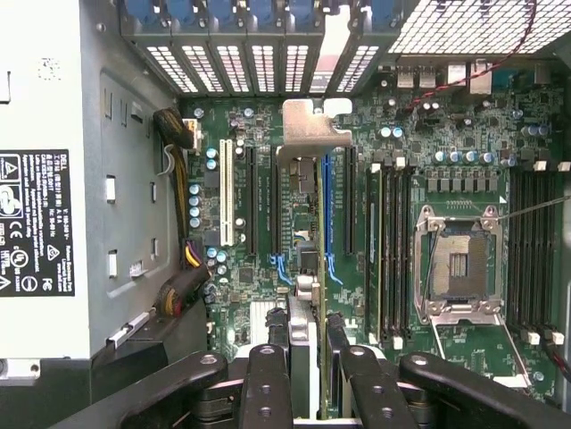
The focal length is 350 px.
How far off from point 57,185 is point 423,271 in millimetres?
269

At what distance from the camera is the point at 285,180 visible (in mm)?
297

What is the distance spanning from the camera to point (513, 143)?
29.8cm

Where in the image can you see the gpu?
(303, 335)

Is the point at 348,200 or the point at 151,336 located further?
the point at 348,200

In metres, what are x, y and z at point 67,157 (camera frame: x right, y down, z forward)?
(-0.094, -0.026, 0.151)

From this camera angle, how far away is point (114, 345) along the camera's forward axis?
0.173 meters

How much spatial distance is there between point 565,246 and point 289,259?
0.238m

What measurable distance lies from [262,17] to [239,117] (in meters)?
0.120

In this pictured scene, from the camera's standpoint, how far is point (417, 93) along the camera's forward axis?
0.289 m

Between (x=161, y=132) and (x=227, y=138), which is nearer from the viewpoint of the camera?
(x=161, y=132)

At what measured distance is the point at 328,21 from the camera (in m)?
0.187

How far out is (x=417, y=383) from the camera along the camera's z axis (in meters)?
0.098

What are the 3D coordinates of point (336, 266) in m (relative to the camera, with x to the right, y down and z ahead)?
(0.044, 0.041, 0.299)

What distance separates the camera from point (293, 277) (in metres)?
0.300

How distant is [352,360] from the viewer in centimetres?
10.4

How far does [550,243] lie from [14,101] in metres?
0.383
